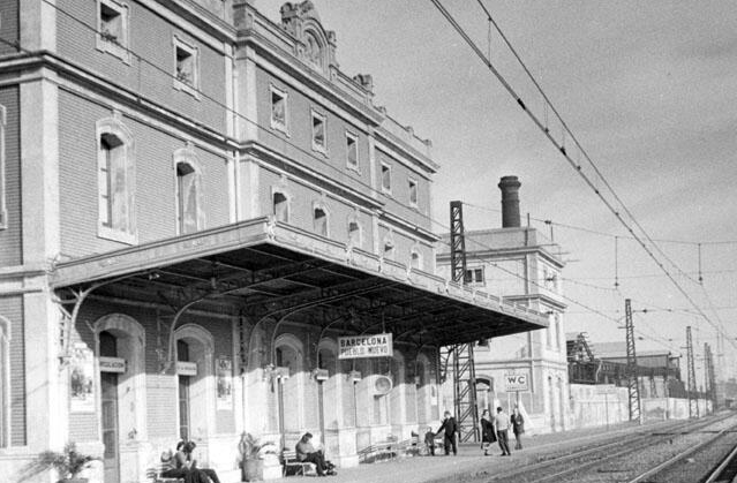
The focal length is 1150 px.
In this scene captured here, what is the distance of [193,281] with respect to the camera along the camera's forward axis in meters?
22.1

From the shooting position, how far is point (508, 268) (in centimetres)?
6501

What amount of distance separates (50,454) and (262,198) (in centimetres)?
998

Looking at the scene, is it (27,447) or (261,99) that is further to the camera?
(261,99)

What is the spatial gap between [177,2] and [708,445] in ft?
82.4

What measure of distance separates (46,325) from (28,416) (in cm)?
156

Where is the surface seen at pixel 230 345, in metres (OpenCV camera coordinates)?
(-3.05, 2.29, 25.23)

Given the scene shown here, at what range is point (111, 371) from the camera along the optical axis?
2112 centimetres

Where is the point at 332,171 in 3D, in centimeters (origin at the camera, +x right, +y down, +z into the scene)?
(-101, -198, 3248)

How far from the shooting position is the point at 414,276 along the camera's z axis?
27570mm

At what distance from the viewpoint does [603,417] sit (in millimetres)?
76340

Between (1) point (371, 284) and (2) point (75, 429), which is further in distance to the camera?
(1) point (371, 284)

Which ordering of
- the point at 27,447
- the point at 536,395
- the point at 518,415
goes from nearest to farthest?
the point at 27,447 < the point at 518,415 < the point at 536,395

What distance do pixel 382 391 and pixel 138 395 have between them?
11.6 meters

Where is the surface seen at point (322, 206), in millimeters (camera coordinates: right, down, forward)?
(-1258, -940, 31355)

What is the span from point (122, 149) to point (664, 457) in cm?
1887

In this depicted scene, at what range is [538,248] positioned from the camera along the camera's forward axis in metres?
64.2

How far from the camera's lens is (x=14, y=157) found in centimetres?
2005

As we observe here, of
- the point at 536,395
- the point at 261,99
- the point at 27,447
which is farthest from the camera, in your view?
the point at 536,395

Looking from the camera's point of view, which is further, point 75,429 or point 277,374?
point 277,374

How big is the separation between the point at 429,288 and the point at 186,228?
6591 millimetres

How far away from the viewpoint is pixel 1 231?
20.0 metres

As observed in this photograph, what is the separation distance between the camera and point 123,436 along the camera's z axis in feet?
70.0
